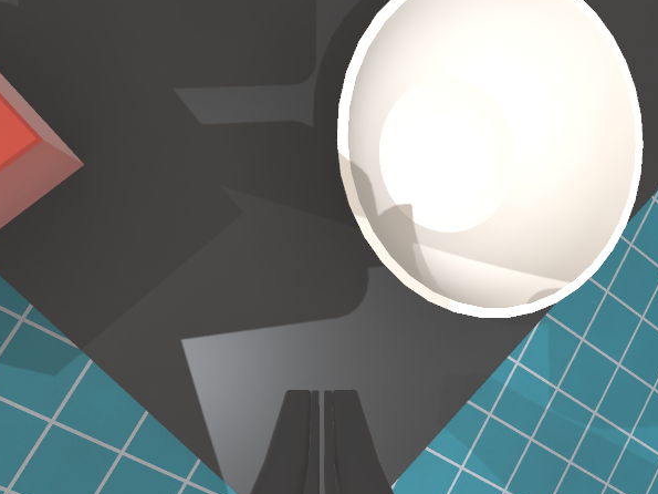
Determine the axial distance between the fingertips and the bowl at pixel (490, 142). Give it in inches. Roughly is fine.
4

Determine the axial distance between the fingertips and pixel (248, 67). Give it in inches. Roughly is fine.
3

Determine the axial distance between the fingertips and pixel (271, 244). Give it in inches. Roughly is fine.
3

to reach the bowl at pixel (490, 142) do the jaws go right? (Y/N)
Y.

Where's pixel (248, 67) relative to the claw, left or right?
left

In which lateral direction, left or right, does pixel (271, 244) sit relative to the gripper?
left

